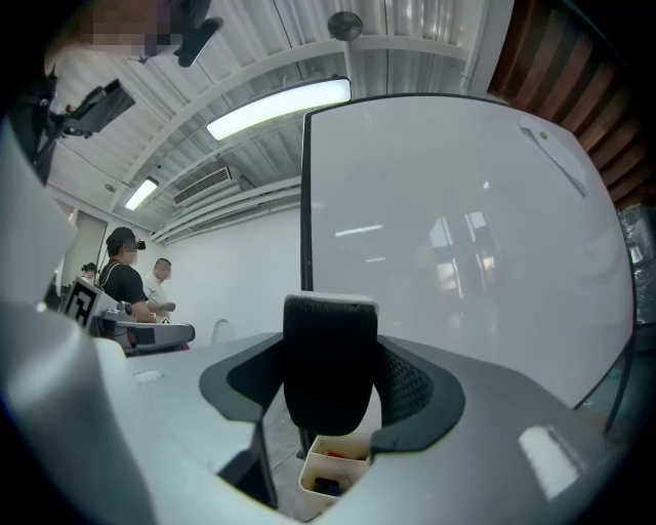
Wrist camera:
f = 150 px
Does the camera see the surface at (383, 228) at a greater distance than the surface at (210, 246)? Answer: no
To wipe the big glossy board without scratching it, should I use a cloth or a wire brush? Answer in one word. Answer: Cloth
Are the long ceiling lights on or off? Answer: Switched on
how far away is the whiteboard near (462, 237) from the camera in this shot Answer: ~0.187 m
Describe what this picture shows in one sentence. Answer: A fisheye view past a dark gripper shows a room with a large whiteboard on the right, people standing on the left, a bin holding a few items below, and a ridged ceiling with lights above.
